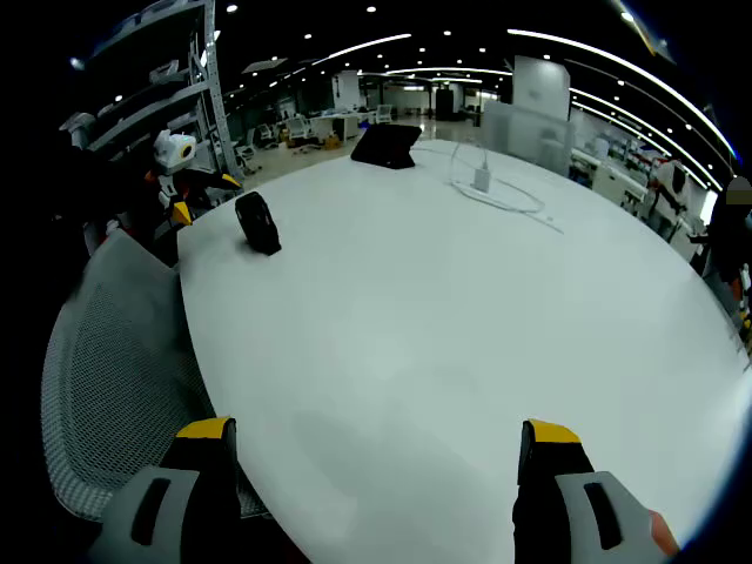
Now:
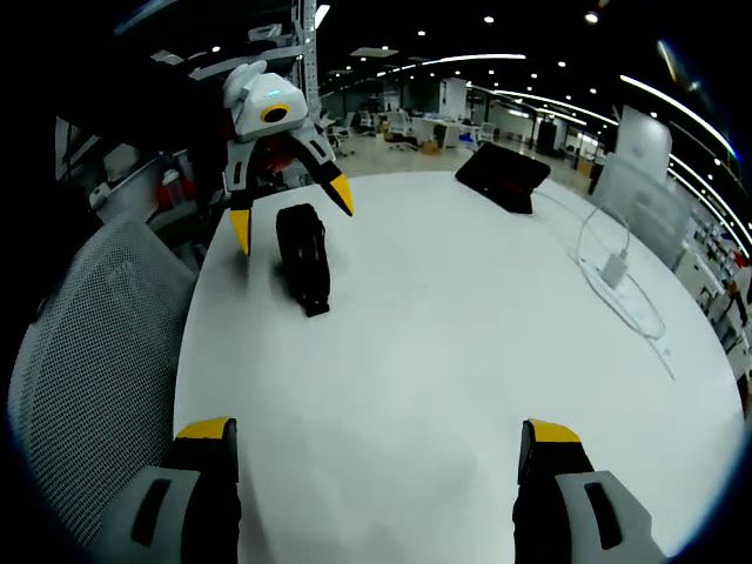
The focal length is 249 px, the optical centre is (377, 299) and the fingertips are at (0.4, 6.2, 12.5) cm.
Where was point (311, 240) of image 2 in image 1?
[263, 209]
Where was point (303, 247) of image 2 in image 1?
[258, 214]
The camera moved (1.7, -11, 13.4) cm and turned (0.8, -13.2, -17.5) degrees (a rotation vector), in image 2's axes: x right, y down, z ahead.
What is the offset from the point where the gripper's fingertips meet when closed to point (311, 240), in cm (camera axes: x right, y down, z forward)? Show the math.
Match in image 1: (263, 209)
Lens distortion: too large to triangulate
Depth by eye ~ 23.6 cm
Right of the camera ~ -6.5 cm
Down from the camera ~ -5.8 cm
Offset = (right, down, depth) - fingertips = (-6.5, -5.8, 23.6) - (0.4, 6.2, 12.5) = (-6.9, -12.0, 11.1) cm
Would the fingertips close on that exact spot? no
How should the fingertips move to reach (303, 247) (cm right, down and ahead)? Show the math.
Match in image 1: (258, 214)
Lens distortion: too large to triangulate
Depth by eye ~ 23.5 cm
Right of the camera ~ -7.3 cm
Down from the camera ~ -5.1 cm
Offset = (right, down, depth) - fingertips = (-7.3, -5.1, 23.5) - (0.4, 6.2, 12.5) = (-7.7, -11.3, 11.0) cm
Would the fingertips close on that exact spot? no
